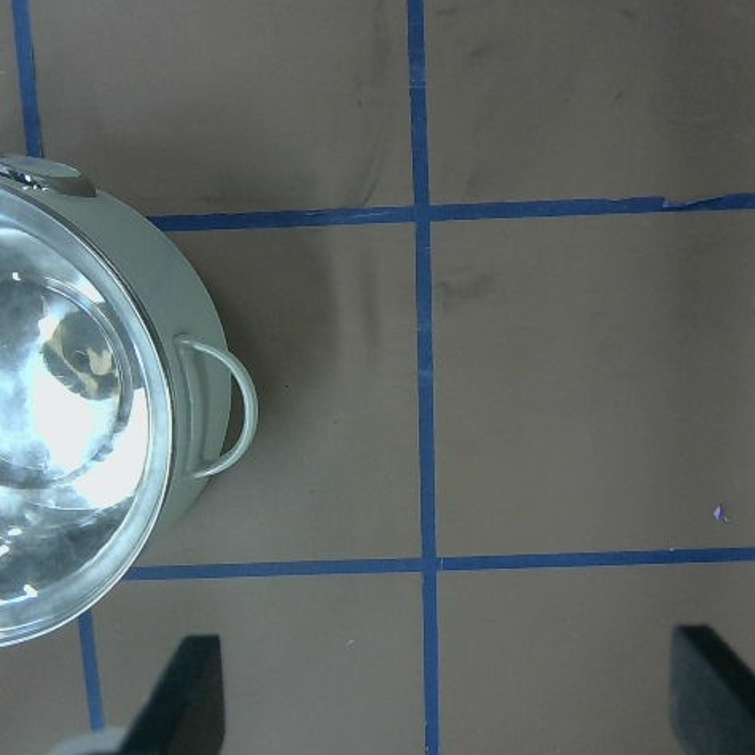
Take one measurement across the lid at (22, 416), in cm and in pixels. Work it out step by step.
Actual size ≈ 22.7 cm
Endpoints: (22, 193), (22, 639)
Size in pixels = 639 - 193 = 446 px
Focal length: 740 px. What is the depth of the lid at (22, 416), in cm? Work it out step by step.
Distance = focal length · actual size / size in pixels = 740 · 22.7 / 446 = 37.7 cm
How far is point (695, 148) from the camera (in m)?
0.462
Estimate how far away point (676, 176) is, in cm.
46.5
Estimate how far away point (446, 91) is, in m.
0.457
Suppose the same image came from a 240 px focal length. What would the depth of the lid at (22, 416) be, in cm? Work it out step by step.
Distance = focal length · actual size / size in pixels = 240 · 22.7 / 446 = 12.2 cm
